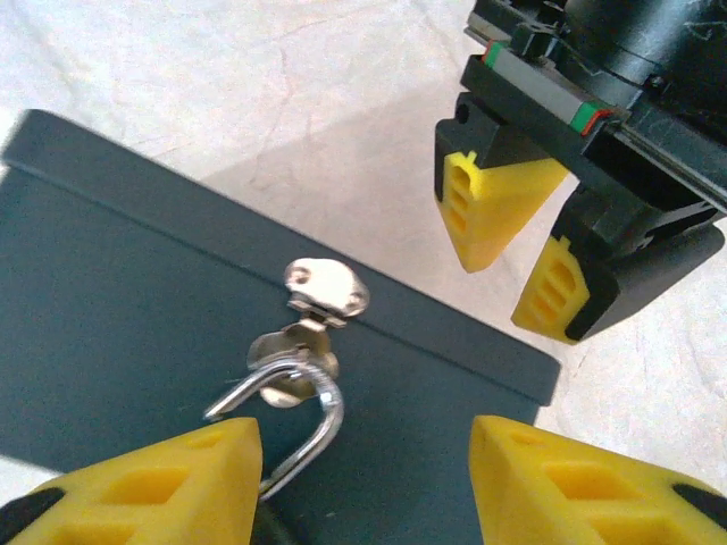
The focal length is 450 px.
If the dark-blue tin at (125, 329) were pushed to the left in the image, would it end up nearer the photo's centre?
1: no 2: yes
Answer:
1
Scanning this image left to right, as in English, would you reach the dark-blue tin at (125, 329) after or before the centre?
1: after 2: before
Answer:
2
